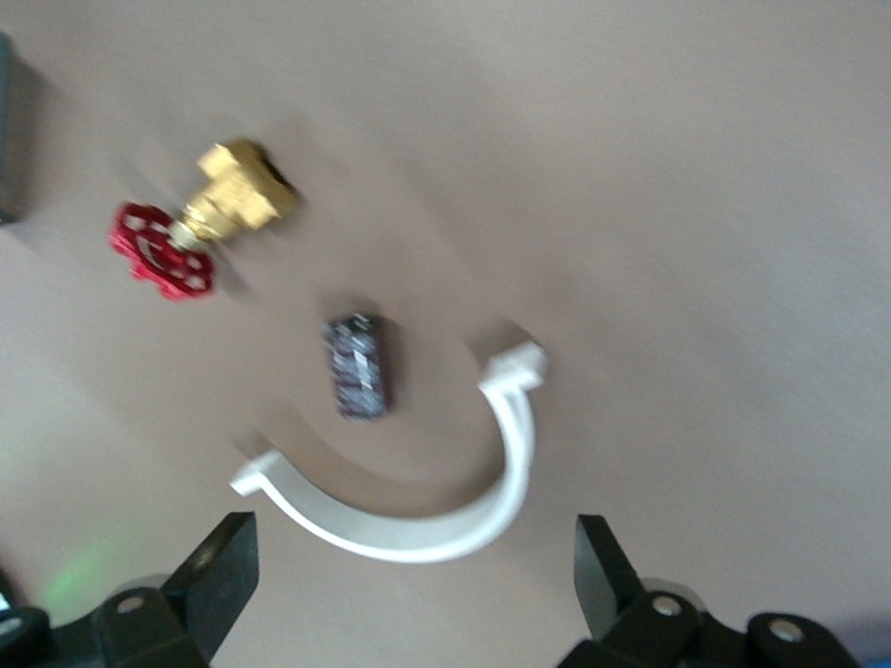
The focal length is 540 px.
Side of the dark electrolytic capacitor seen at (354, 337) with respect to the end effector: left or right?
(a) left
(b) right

a

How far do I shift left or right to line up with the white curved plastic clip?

Right by 0.9 cm.

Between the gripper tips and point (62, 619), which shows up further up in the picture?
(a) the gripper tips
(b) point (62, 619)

a

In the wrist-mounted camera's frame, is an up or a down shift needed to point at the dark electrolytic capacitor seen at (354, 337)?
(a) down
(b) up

b

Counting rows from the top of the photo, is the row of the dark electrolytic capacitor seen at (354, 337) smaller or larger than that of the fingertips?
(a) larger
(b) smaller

b

